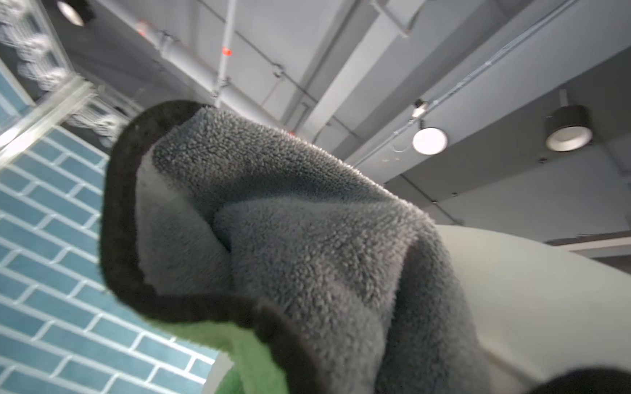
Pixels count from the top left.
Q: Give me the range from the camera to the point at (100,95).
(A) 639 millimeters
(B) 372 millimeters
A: A
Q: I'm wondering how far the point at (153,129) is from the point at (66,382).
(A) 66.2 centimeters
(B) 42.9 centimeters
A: A
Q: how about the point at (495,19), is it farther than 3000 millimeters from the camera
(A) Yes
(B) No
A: B
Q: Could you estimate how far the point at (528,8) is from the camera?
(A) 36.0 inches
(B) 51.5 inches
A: B
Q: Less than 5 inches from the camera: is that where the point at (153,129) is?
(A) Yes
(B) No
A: A
